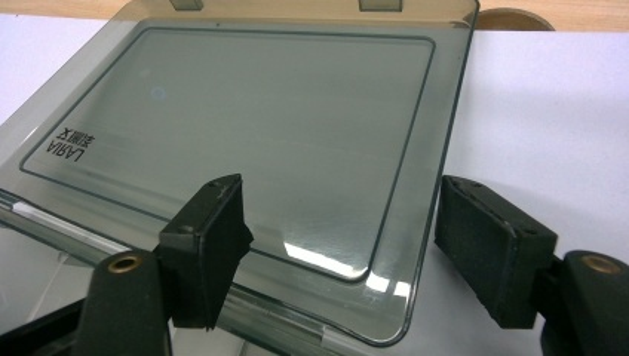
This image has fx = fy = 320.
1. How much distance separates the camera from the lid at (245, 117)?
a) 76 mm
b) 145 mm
b) 145 mm
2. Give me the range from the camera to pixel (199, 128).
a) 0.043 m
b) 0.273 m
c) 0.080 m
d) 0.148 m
d) 0.148 m
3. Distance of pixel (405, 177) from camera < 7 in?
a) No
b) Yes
b) Yes
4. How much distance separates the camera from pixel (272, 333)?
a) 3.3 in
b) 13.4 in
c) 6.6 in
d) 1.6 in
a) 3.3 in
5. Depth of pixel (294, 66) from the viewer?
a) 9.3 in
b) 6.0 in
b) 6.0 in
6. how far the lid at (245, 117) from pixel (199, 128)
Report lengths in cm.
2.2 cm
